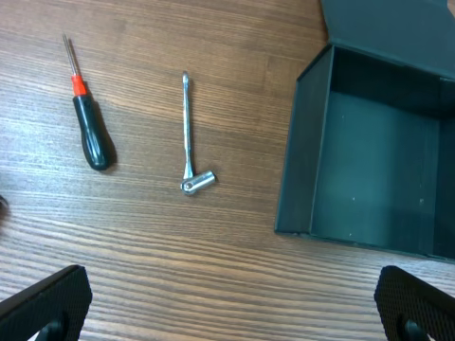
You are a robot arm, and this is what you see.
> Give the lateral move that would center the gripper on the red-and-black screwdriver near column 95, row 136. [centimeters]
13.2 cm left to line up with the red-and-black screwdriver near column 95, row 136.
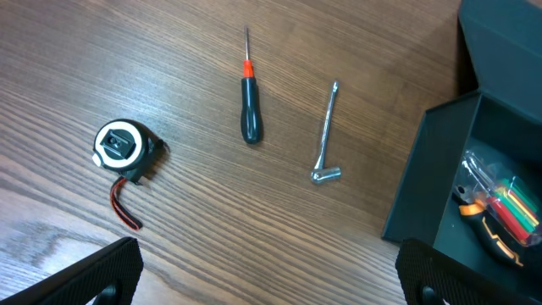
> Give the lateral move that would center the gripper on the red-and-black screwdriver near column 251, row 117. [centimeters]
2.2 cm left to line up with the red-and-black screwdriver near column 251, row 117.
